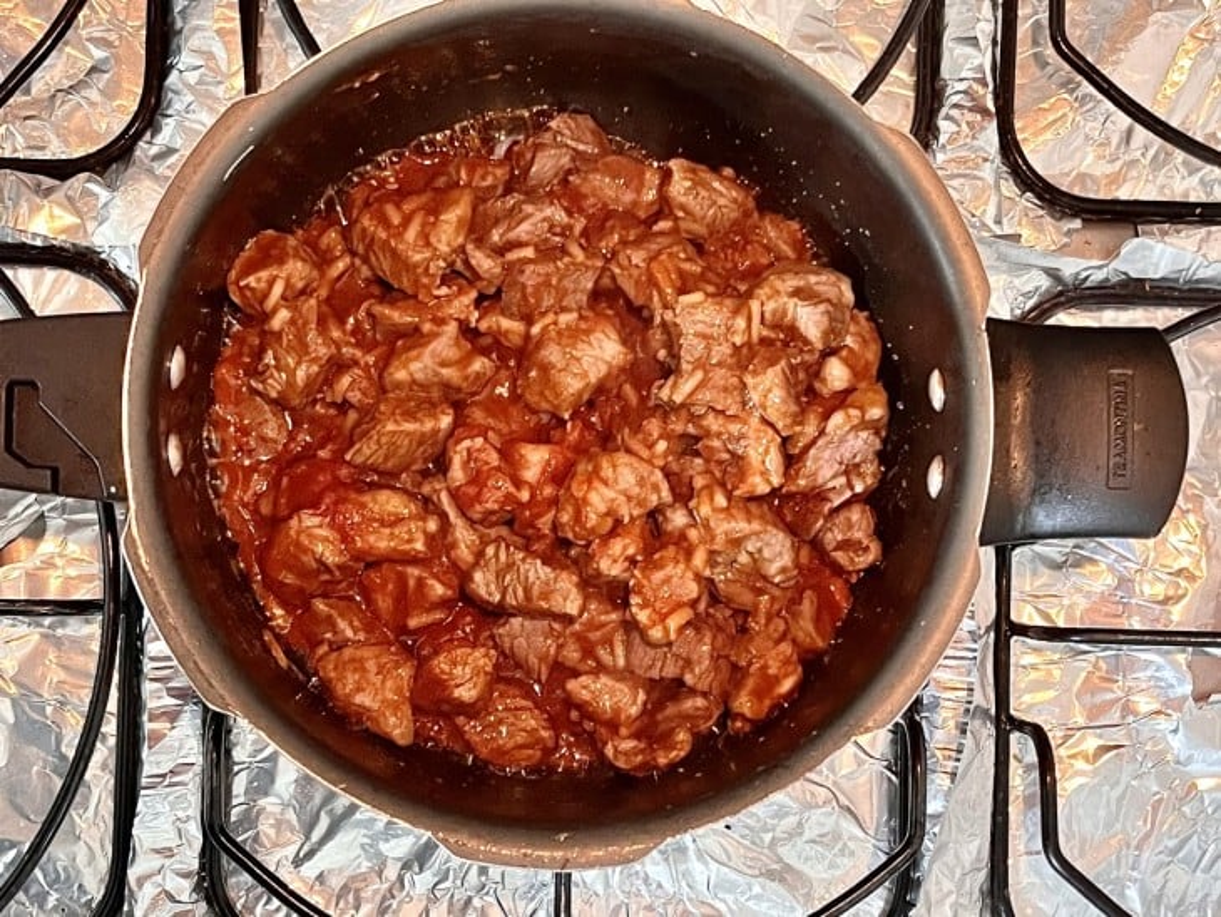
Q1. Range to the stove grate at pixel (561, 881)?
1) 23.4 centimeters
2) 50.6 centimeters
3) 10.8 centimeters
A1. 2

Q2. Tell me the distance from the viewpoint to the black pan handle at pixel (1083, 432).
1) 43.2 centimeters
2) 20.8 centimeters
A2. 1

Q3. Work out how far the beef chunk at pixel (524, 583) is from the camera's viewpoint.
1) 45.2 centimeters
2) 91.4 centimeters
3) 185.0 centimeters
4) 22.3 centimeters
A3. 1

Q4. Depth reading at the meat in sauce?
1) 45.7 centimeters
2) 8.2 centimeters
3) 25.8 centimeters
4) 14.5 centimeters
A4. 1

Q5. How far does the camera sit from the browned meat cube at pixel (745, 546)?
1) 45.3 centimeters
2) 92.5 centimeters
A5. 1

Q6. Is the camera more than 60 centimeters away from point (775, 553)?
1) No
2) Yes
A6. 1

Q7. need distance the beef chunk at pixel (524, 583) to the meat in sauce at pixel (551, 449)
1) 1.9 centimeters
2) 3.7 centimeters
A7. 2

